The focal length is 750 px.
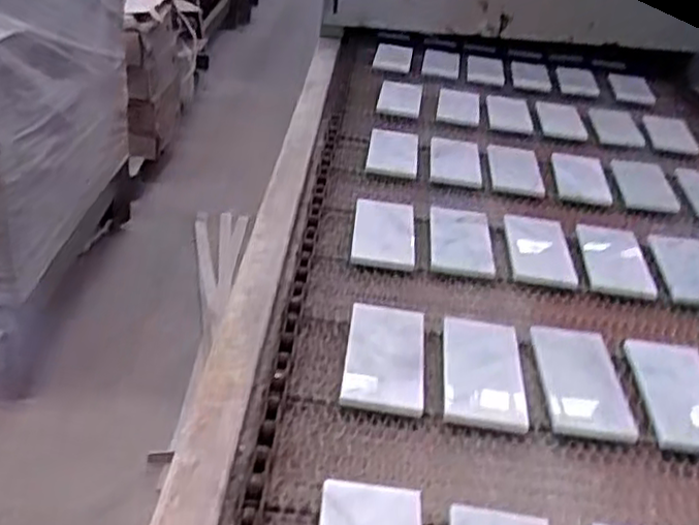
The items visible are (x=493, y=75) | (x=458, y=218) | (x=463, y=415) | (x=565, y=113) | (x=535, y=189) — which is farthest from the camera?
(x=493, y=75)

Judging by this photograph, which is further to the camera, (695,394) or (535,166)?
(535,166)

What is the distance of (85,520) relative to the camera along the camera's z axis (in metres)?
1.622

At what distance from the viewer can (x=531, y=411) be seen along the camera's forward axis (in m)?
0.763

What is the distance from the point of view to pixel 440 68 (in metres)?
1.923

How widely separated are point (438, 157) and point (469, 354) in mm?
589

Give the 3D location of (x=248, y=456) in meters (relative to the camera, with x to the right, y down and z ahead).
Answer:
(-0.090, 0.172, 0.668)

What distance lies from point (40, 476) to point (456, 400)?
132.9 centimetres

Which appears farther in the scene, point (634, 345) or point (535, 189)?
point (535, 189)

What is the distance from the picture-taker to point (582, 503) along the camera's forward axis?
0.672m

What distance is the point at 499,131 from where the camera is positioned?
1509 mm

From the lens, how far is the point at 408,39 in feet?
6.888

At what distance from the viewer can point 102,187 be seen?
8.877 feet

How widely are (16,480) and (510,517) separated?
1.429 meters

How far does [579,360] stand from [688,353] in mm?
128

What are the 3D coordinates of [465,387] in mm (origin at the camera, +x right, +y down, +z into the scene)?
(117, 126, 765)

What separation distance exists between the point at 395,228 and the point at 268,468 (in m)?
0.496

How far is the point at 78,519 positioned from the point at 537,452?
1.239m

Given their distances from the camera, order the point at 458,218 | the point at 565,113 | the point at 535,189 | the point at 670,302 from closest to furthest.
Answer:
1. the point at 670,302
2. the point at 458,218
3. the point at 535,189
4. the point at 565,113

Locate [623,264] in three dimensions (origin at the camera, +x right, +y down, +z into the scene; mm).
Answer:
(378, 2, 1045)

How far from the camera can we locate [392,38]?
2105 mm

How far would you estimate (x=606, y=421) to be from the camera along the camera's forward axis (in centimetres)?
76.2
